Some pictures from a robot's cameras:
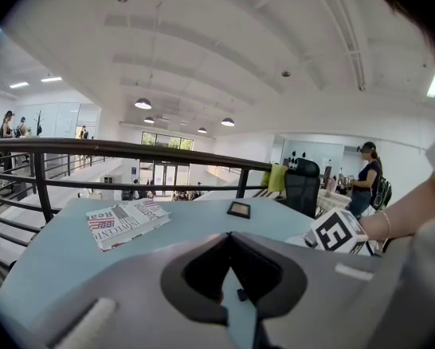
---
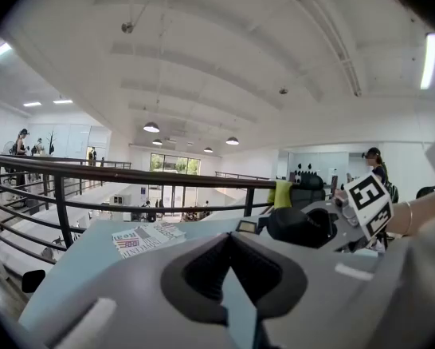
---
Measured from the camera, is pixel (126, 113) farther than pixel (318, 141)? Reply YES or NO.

YES

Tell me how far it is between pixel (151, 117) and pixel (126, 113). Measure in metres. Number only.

1.12

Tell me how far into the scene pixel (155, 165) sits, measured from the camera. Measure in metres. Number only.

5.73

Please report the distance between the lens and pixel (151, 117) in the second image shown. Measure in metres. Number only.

4.74

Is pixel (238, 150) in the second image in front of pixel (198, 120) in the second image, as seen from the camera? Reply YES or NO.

NO

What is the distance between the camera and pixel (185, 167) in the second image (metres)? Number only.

6.20

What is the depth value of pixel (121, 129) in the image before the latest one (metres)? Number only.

4.77

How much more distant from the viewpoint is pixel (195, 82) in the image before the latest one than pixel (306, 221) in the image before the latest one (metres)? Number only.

2.88

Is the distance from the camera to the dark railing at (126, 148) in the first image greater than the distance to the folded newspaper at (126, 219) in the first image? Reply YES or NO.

YES

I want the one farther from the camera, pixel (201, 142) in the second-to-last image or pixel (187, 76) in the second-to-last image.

pixel (201, 142) in the second-to-last image

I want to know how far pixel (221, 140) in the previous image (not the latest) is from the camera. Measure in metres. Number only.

6.25

